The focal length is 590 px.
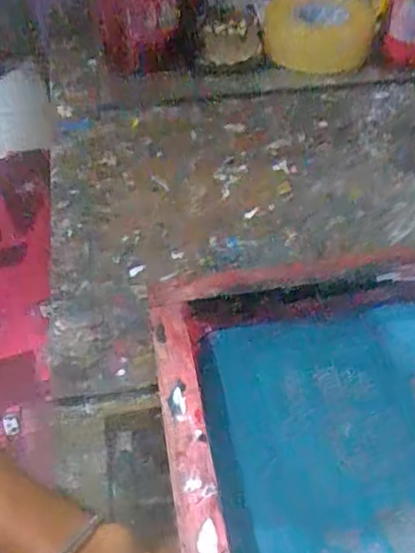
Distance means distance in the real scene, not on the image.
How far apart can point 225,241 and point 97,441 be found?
240 millimetres

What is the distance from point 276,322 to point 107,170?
0.275 metres

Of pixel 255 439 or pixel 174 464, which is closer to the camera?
pixel 174 464

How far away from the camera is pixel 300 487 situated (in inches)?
17.14

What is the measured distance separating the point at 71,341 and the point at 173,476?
6.81 inches

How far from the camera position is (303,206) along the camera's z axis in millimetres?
642

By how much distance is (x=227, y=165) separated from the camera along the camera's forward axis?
68.0 centimetres

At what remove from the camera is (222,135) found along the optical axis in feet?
2.338

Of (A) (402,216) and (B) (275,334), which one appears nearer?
(B) (275,334)

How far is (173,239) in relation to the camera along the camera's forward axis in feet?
1.968

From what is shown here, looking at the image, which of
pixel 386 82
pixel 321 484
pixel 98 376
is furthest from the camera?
pixel 386 82

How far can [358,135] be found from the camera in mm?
725

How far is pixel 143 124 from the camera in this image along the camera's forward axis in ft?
2.317

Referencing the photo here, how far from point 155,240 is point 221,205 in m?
0.087

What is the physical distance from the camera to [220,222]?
2.031 feet

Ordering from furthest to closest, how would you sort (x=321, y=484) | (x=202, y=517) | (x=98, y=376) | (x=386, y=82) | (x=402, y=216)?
(x=386, y=82) > (x=402, y=216) > (x=98, y=376) > (x=321, y=484) > (x=202, y=517)

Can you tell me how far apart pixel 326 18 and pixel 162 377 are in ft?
1.922

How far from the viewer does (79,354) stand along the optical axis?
511 millimetres

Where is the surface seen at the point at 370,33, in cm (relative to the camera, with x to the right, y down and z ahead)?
(21.9, -32.5, 80.6)

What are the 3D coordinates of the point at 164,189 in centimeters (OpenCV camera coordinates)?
(-4.8, -9.6, 66.1)

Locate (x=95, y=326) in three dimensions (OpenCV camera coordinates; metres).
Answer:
(-0.101, 0.045, 0.529)

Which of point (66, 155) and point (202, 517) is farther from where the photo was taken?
point (66, 155)

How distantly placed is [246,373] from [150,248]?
0.573ft
